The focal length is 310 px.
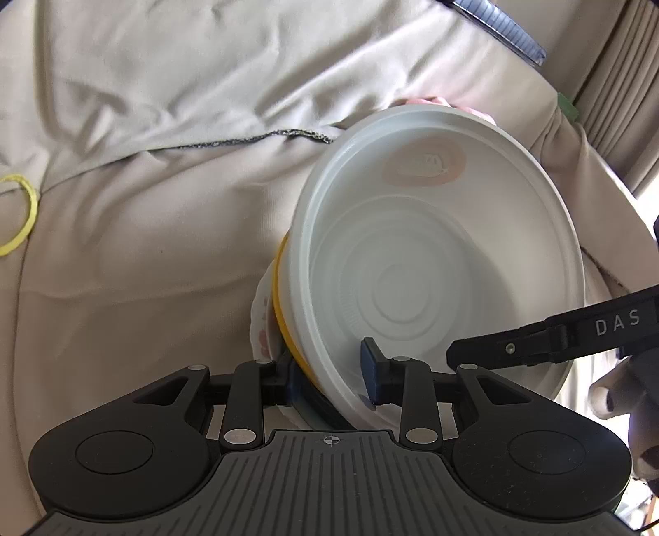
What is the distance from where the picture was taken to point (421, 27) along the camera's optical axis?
0.351 m

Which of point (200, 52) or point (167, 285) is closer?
point (167, 285)

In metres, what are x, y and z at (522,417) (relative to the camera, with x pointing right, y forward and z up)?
(0.047, 0.059, -0.036)

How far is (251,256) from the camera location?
0.268 m

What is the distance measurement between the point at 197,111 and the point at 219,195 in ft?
0.493

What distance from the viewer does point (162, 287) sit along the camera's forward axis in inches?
9.05

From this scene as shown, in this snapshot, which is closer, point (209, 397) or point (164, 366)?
point (209, 397)

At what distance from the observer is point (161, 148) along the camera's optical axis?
316 mm

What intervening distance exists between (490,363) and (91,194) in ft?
1.263

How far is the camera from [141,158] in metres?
0.297

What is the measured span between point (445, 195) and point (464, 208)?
13 mm

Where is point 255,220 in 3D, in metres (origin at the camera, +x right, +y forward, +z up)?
(-0.073, 0.291, 0.049)

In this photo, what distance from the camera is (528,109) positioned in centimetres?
57.9

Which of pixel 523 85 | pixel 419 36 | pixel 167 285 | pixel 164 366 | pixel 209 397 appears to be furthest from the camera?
pixel 523 85

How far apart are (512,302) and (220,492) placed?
165 mm

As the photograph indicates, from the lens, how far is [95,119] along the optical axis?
27.7cm

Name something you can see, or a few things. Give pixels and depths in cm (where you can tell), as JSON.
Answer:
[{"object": "yellow rubber band", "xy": [20, 215]}, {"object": "deep white plastic bowl", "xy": [433, 264], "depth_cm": 15.8}]

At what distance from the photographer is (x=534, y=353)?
10.4 cm
